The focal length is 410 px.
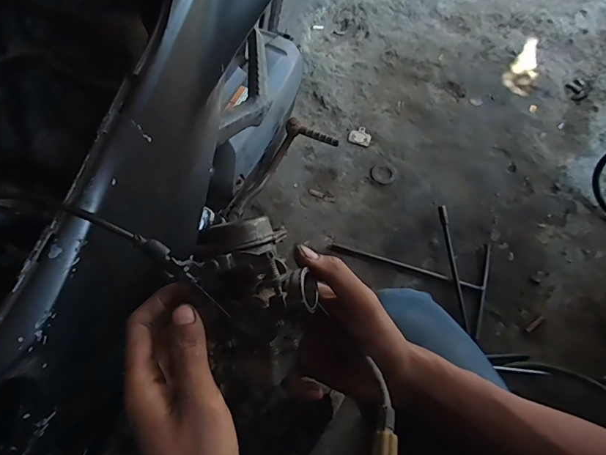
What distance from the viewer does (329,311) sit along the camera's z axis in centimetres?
33.9

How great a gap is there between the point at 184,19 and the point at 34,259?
197 mm

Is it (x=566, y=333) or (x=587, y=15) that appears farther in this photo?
(x=587, y=15)

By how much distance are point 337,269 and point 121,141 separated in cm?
18.2

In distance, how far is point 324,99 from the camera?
1037 mm

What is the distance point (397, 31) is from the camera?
114.8 cm

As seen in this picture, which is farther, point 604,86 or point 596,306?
point 604,86

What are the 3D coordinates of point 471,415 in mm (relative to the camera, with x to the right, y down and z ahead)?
(134, 152, 352)

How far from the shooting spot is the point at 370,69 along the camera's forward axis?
109.8 centimetres

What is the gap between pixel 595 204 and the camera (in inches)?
36.81

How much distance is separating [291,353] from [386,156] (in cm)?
74.7

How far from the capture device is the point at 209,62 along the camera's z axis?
1.016 ft

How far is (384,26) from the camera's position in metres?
1.152

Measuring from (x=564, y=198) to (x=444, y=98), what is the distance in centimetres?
35.2

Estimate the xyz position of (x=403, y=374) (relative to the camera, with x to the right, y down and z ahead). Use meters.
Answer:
(0.076, 0.114, 0.334)

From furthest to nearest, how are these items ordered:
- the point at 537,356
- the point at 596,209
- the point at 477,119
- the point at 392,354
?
the point at 477,119 > the point at 596,209 > the point at 537,356 > the point at 392,354

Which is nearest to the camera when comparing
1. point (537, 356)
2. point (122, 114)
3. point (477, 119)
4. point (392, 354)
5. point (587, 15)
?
point (122, 114)

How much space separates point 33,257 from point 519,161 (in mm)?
994

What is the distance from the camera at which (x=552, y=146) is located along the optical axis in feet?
3.301

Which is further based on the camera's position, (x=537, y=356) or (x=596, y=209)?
(x=596, y=209)

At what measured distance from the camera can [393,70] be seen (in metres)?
1.108

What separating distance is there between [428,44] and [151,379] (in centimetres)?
114.6

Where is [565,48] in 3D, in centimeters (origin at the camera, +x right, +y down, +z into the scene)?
(68.1, -47.1, 116.0)
